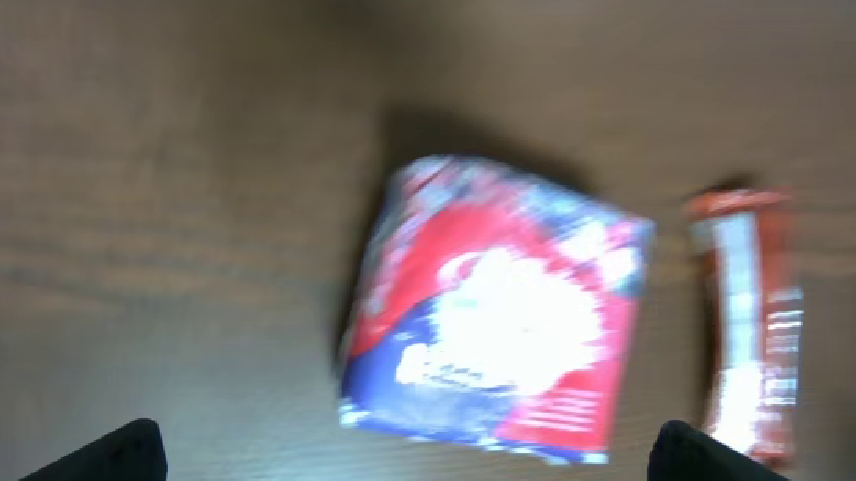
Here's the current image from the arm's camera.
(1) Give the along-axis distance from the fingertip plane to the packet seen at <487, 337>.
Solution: About 112 mm
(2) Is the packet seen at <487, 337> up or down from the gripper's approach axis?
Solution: Down
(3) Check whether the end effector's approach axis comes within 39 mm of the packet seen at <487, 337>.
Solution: No
